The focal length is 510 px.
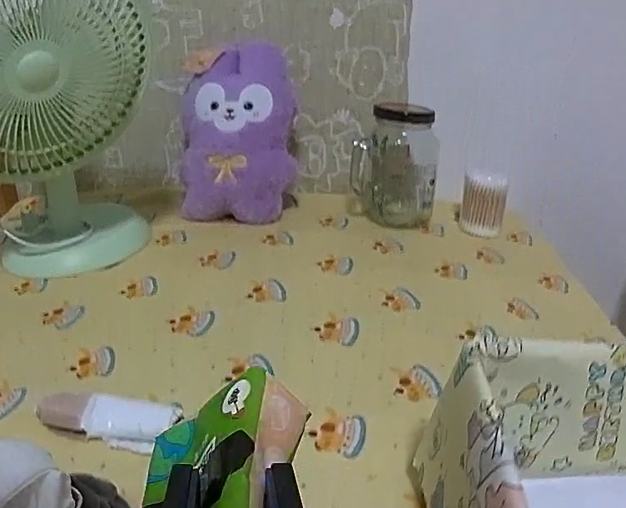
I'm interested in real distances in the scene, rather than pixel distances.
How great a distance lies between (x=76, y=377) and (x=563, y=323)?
416 millimetres

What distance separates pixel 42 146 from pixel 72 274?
0.464ft

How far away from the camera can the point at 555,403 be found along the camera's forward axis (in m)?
0.228

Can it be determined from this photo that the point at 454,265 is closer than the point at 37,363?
No

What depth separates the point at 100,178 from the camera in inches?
26.52

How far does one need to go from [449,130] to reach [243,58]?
0.929ft

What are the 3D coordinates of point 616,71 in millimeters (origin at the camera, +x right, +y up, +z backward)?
(453, 287, -633)

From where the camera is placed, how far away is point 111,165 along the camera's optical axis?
2.195 ft

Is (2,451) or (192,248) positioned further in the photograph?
(192,248)

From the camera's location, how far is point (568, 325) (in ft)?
1.409

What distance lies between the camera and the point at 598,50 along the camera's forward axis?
0.621 metres

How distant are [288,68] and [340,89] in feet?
0.234

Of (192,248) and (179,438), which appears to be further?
(192,248)

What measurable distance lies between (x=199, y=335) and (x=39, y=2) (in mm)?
308

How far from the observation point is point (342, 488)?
25.8 centimetres

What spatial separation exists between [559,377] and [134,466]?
0.768ft

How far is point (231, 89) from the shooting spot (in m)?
0.575

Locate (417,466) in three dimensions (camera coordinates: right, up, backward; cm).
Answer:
(5.9, -11.0, -25.5)

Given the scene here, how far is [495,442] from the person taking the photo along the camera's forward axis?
166 millimetres

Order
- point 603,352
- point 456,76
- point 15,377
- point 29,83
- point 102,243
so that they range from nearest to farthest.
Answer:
1. point 603,352
2. point 15,377
3. point 29,83
4. point 102,243
5. point 456,76

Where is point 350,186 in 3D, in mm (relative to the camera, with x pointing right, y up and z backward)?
(52, 93, -702)

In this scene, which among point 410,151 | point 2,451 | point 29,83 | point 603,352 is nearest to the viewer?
point 2,451

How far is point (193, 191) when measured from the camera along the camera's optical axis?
1.928ft
